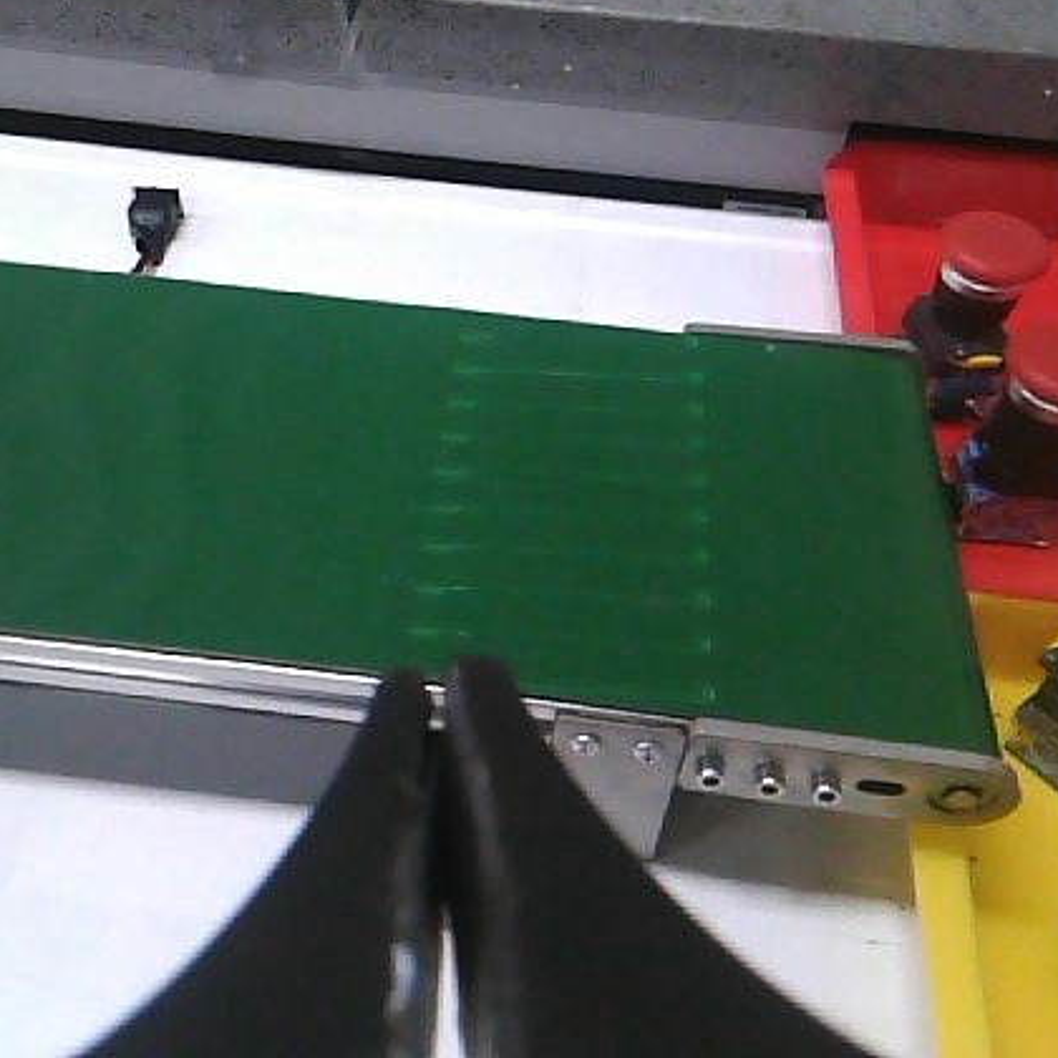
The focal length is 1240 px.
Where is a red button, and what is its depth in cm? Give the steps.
Position in the image: (996, 250)
Edges: (943, 250), (1049, 250)
Span in the image = 1049 - 943 = 106 px
True span: about 3.6 cm
Depth = focal length * true span / span in the image = 1240 * 3.6 / 106 = 42.1 cm
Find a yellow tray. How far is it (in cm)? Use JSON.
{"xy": [1001, 887], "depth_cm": 35.3}
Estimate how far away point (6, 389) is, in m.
0.389
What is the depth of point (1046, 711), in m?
0.364
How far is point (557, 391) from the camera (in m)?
0.391
